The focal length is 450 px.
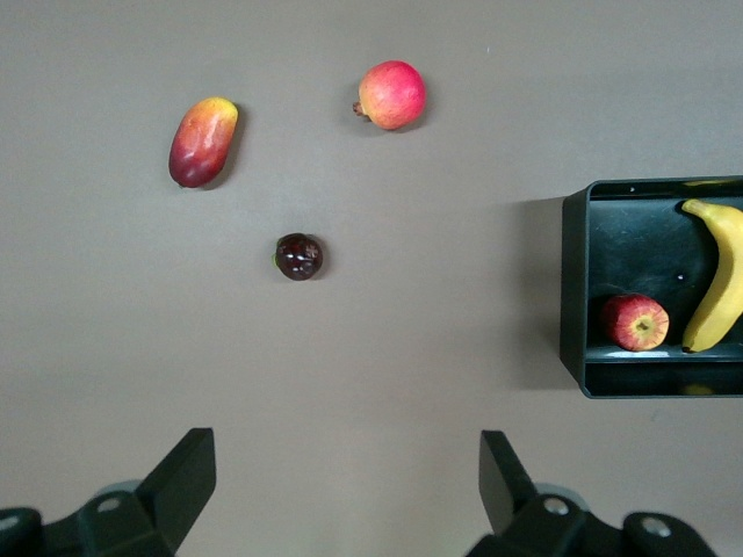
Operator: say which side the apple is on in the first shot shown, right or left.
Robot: right
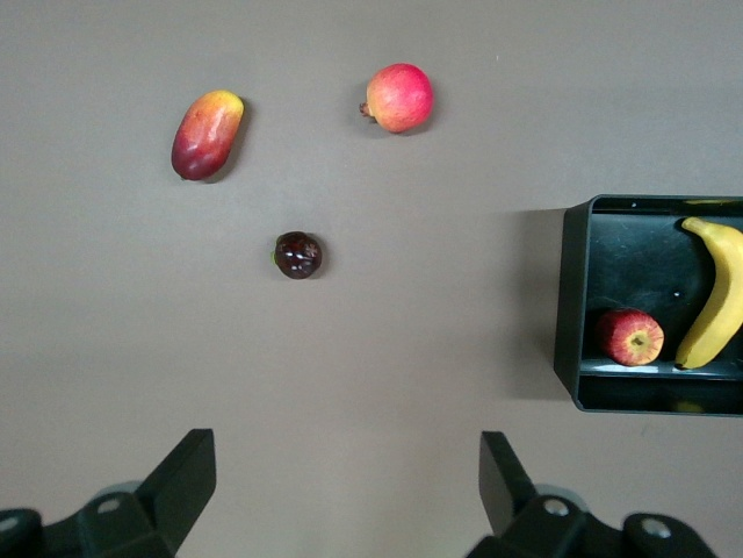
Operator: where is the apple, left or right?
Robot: right
